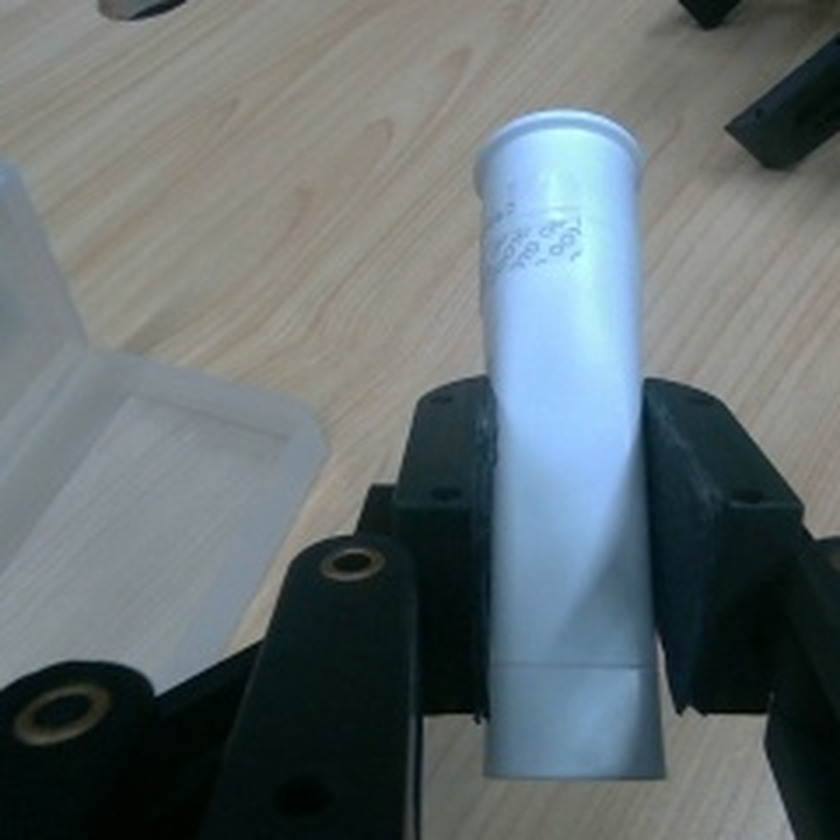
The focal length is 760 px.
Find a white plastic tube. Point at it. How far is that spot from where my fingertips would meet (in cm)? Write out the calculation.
Where the fingertips would meet: pixel (562, 464), depth ≈ 11.2 cm
White plastic tube: pixel (572, 673), depth ≈ 8.6 cm
Ahead = object depth - fingertip depth = 8.6 - 11.2 = -2.6 cm
Right of the fingertips ≈ -0.1 cm
Down from the fingertips ≈ 2.2 cm
Total distance = √(ahead² + right² + down²) = √((-2.6)² + (-0.1)² + 2.2²) = 3.4 cm
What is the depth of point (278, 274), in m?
0.239
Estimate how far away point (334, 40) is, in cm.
30.9
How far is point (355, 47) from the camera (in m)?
0.304
